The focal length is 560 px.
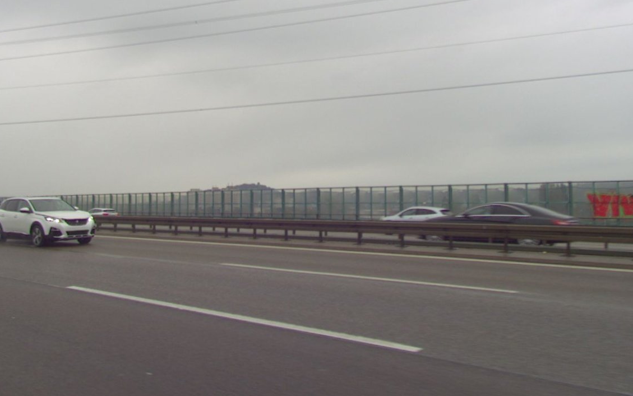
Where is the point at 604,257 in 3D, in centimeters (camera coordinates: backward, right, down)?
(-1192, 573, 116)

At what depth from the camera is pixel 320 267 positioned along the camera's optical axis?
11.0 metres

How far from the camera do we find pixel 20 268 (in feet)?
36.4

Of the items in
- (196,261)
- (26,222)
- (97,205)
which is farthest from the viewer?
(97,205)

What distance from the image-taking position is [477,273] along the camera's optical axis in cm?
1007

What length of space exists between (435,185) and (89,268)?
2797 centimetres

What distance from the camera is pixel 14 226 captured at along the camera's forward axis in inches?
702

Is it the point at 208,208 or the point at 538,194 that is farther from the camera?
the point at 208,208

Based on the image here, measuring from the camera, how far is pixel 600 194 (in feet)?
102

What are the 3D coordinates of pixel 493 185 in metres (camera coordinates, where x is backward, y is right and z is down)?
(-34.16, 10.27, -0.74)

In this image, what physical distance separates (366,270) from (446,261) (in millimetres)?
2296

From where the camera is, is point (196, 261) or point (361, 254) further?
point (361, 254)

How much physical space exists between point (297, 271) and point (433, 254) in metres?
4.30

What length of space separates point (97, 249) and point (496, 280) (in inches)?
439

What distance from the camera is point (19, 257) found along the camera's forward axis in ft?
44.0

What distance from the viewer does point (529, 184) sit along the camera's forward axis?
32965mm

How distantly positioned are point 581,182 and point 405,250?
21138mm

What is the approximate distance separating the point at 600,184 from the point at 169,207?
1386 inches

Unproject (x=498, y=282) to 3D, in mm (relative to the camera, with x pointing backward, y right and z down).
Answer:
(-8829, 2715, 1247)

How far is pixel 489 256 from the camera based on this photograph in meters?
12.8

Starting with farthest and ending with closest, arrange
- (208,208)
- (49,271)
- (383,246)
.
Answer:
(208,208), (383,246), (49,271)

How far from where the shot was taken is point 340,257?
1291cm
